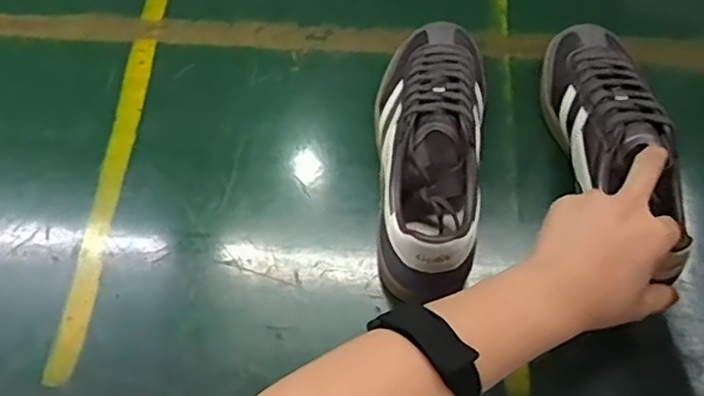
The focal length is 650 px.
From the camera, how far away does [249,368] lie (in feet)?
1.671

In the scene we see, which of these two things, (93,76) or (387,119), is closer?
(387,119)

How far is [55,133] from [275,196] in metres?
0.212

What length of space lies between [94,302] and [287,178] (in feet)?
0.613

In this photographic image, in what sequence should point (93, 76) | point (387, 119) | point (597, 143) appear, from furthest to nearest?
point (93, 76) > point (387, 119) > point (597, 143)

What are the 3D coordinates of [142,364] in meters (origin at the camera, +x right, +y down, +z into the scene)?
(-0.160, 0.127, 0.505)

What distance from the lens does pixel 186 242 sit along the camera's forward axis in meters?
0.555

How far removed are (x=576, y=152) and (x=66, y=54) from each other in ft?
1.583

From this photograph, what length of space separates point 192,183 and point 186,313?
0.395 ft

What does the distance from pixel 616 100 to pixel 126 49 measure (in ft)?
1.488

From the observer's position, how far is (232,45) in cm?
64.5

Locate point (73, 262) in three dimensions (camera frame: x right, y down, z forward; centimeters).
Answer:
(-23.1, 5.3, 54.9)

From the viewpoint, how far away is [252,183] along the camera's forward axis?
586mm

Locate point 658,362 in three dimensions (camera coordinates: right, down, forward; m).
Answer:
(0.240, 0.129, 0.508)

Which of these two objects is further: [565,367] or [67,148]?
[67,148]

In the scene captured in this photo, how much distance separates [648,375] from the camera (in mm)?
505

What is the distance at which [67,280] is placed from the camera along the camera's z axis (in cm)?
54.2

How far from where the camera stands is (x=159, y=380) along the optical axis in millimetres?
498

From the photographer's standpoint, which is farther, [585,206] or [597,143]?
[597,143]

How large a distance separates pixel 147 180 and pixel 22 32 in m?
0.213

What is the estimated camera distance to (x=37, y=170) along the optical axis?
23.11 inches

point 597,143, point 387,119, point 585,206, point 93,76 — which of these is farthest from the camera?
point 93,76

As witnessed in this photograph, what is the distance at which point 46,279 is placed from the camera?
544mm
